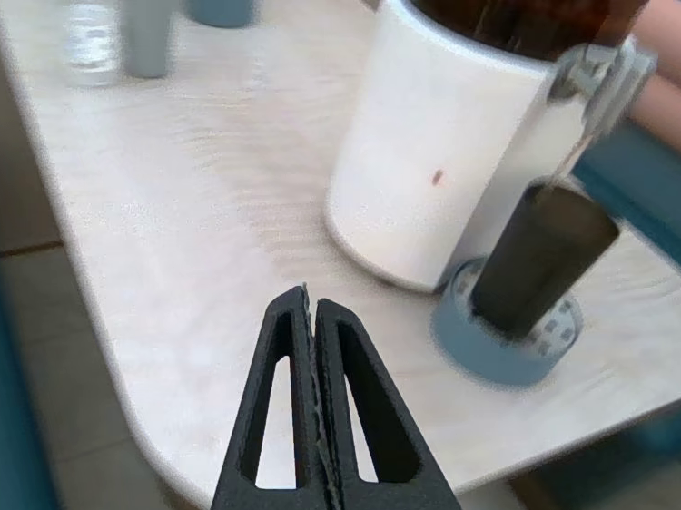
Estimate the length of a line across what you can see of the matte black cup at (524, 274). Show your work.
Real size: about 12.3 cm
Opposite edges: (488, 323), (584, 196)
Apparent size = sqrt((584 - 488)^2 + (323 - 196)^2) = 159 px
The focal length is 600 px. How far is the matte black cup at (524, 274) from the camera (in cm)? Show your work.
Distance = focal length * real size / apparent size = 600 * 12.3 / 159 = 46.4 cm
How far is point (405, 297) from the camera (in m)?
0.593
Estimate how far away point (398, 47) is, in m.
0.475
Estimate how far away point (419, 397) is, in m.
0.510
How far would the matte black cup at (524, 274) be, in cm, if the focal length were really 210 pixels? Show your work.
Distance = focal length * real size / apparent size = 210 * 12.3 / 159 = 16.2 cm
